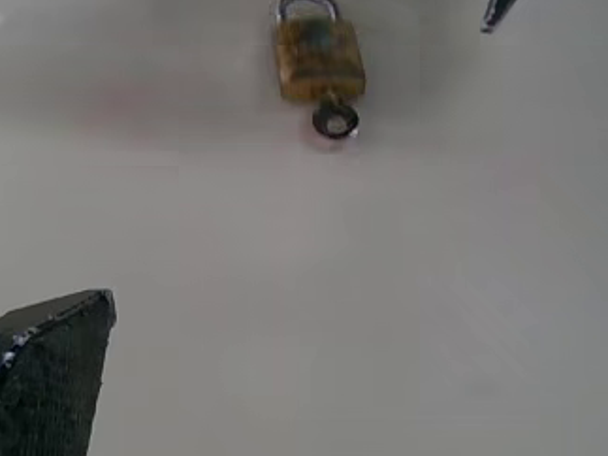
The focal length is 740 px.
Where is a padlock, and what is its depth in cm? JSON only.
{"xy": [319, 55], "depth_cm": 19.6}
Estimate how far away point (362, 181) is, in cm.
18.0
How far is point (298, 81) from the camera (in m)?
0.19
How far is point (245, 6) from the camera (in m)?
0.21
